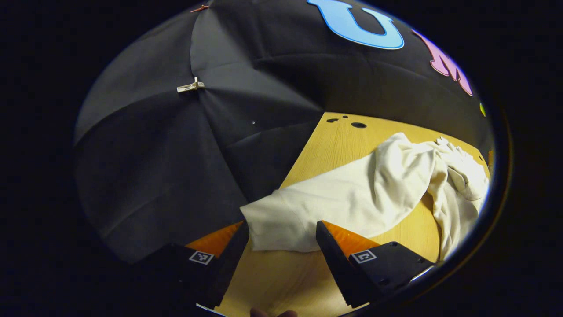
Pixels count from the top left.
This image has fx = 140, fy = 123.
What's the camera's distance to the point at (369, 124)?
A) 16 inches B) 31 inches
A)
Which of the point at (376, 231) and the point at (317, 105) is at the greater distance from the camera?
A) the point at (317, 105) B) the point at (376, 231)
A)
Which is farther away in this picture, the point at (281, 117) or the point at (352, 249)?
A) the point at (281, 117) B) the point at (352, 249)
A)
please estimate depth for the point at (293, 79)
A) 26 inches B) 18 inches C) 56 inches D) 38 inches
B)
Based on this photo, what's the distance between the point at (188, 111) and the point at (281, 117)?
A) 14 inches B) 22 inches
A)
Depth estimate for the point at (188, 111), please.
A) 26 inches B) 14 inches C) 46 inches D) 8 inches
B)
I want to know how far the point at (293, 79) is from the point at (317, 105).
A) 20 inches B) 6 inches C) 11 inches
B)
Give the 3D distance separating the point at (369, 124) and the point at (376, 231).
A) 10 inches B) 17 inches
B)
